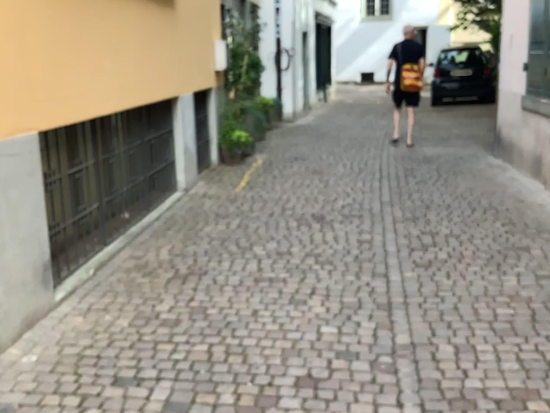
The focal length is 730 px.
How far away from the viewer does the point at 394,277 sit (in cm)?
473

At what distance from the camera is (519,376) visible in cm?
328

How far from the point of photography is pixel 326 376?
336 centimetres

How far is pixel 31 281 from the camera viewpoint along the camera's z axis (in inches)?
154

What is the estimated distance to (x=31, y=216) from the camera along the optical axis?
12.9 feet

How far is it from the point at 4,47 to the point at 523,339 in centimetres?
299

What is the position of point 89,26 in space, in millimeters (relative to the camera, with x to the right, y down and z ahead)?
(-1233, -1191, 4884)

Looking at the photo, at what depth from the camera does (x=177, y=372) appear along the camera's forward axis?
3.39 meters

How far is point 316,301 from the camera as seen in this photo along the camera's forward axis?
4.32 meters

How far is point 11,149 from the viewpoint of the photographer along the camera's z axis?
12.1 feet

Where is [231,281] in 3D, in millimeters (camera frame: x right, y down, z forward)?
(-279, 482, 4694)

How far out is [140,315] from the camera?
4.12m

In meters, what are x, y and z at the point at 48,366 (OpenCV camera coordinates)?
(-1.08, 0.76, 3.46)
